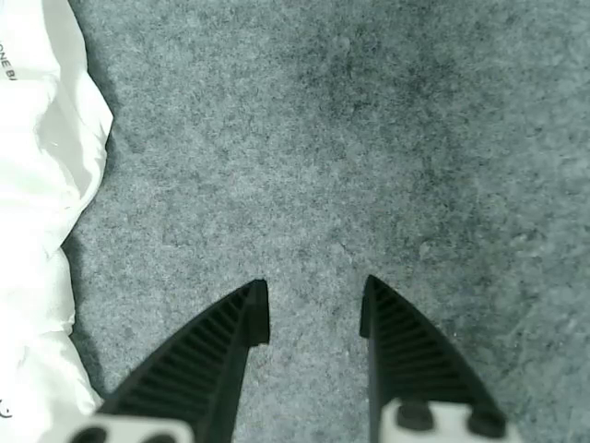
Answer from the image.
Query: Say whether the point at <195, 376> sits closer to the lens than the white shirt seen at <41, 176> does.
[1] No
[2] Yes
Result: [2]
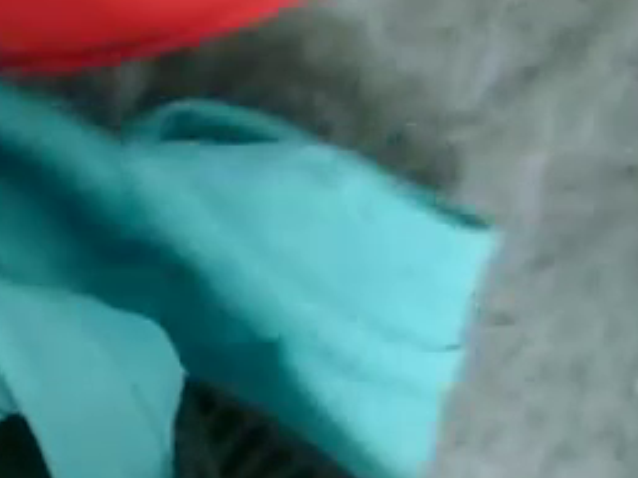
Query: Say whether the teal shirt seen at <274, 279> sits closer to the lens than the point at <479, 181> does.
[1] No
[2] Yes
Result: [2]
